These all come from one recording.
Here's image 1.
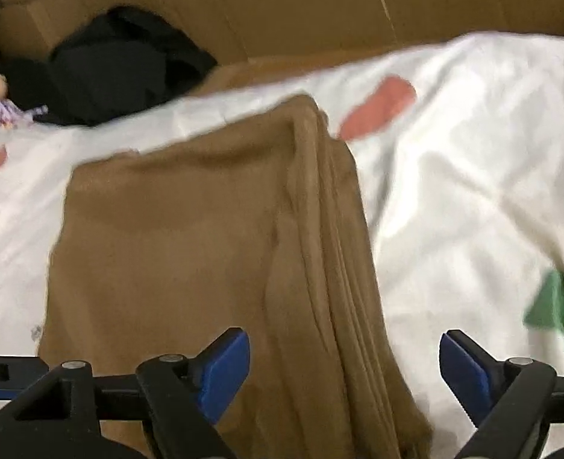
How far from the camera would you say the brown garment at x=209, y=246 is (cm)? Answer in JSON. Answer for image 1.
{"estimate_cm": 28.8}
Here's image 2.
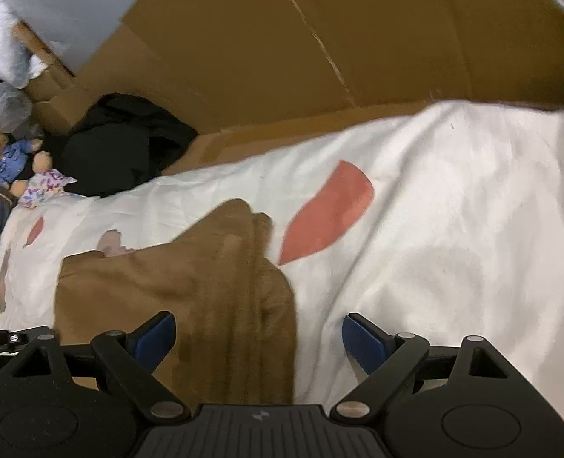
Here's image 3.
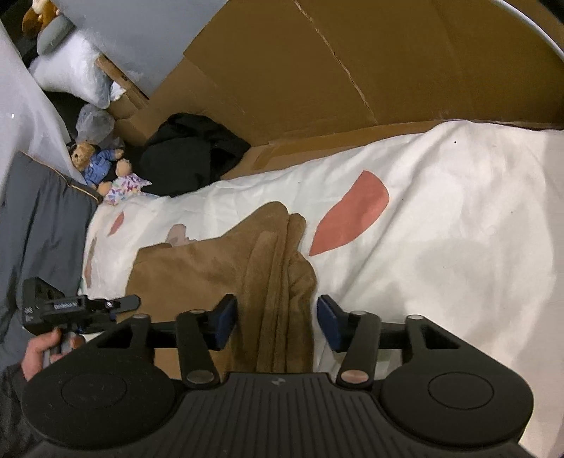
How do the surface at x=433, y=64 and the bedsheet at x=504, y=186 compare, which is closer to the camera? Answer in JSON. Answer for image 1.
{"estimate": "bedsheet at x=504, y=186"}
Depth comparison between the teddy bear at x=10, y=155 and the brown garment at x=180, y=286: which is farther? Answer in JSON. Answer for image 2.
{"estimate": "teddy bear"}
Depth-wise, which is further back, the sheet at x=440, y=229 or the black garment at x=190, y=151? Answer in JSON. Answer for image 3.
{"estimate": "black garment"}
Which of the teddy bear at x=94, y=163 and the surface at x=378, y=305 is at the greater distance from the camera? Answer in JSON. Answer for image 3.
{"estimate": "teddy bear at x=94, y=163"}
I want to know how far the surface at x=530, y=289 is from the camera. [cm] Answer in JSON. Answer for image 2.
{"estimate_cm": 10.7}
